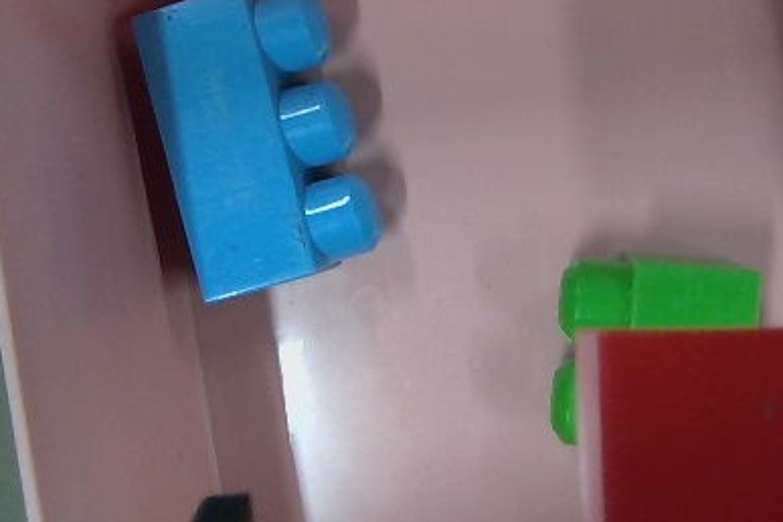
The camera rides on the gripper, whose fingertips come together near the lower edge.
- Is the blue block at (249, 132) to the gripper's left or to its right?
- The blue block at (249, 132)? left.
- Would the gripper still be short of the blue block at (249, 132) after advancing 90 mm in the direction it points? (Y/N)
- Y
